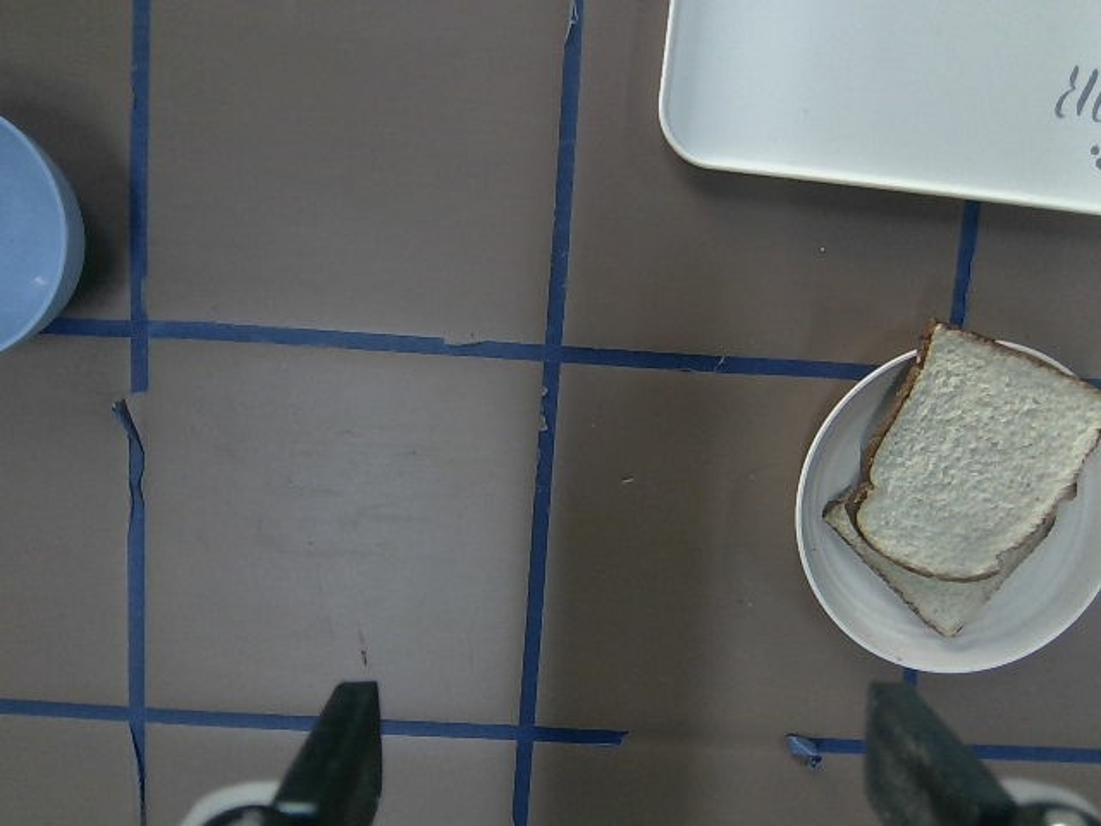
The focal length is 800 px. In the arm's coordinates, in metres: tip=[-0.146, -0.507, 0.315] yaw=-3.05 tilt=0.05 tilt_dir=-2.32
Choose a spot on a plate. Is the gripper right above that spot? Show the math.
Plate: at (1053, 585)
Going straight down, the gripper lands at: (559, 468)
Error right in the image ≈ 0.306 m
Error up in the image ≈ -0.079 m
Image right, in the arm's axes = (cos(yaw), sin(yaw)) = (cos(-3.05), sin(-3.05)) = (-0.996, -0.091)
Image up, in the arm's axes = (-sin(yaw), cos(yaw)) = (0.091, -0.996)
Move = error right · image right + error up · image up = 0.306 · (-0.996, -0.091) + (-0.079) · (0.091, -0.996) = (-0.312, 0.051) m
Target = tip + move = (-0.146, -0.507) + (-0.312, 0.051) = (-0.458, -0.456) m
Length of the move = √((-0.312)² + 0.051²) = 0.316 m
Lined up (within 0.02 m)? 0.316 ≥ 0.02, so no
